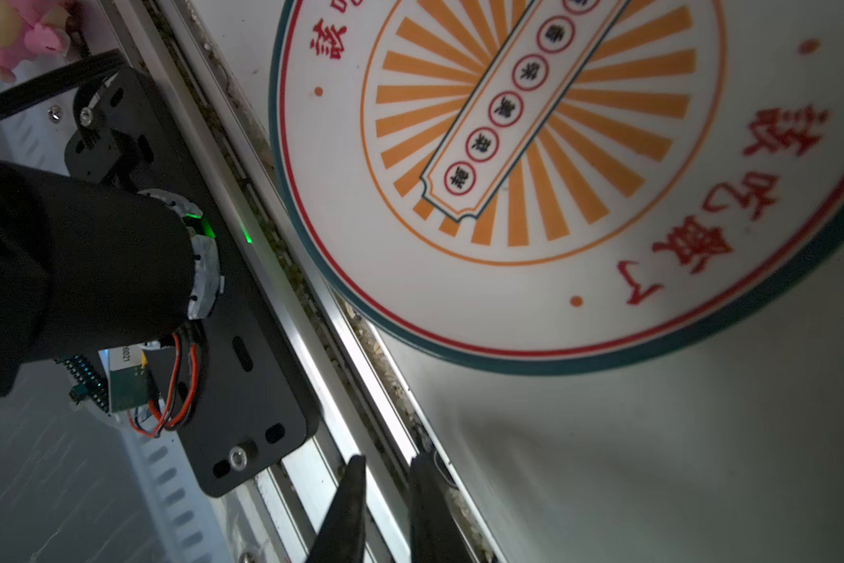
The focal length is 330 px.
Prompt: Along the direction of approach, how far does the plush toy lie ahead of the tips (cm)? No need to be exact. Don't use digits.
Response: Sixteen centimetres.

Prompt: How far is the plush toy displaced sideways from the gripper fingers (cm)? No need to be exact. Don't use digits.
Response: Left by twenty centimetres.

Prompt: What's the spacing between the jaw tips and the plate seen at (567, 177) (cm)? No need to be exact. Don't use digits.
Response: Ten centimetres.

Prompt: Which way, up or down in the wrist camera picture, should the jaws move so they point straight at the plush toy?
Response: Up.

